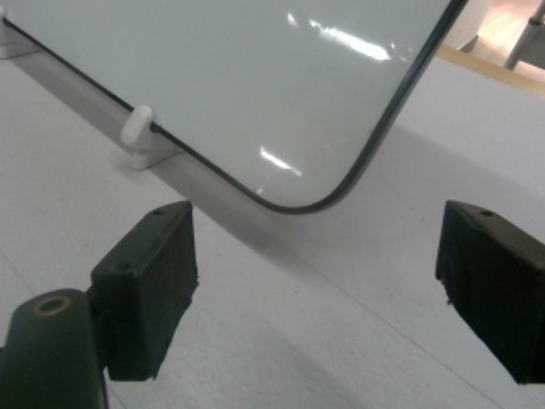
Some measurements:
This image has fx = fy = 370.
Estimate the depth separation of the spot at (55, 145) relative to the spot at (278, 82). Measure in inches.
Answer:
2.1
what's the gap in depth from the spot at (302, 77) to the spot at (164, 181)
Measure in inches.
Answer:
1.8
How much farther into the scene does the spot at (240, 236) lie than the spot at (532, 283) in inches?
Answer:
4.8
Estimate, in the real 3D scene, the distance from the spot at (302, 77) to the spot at (55, 145). Measure in inches.
Answer:
6.0
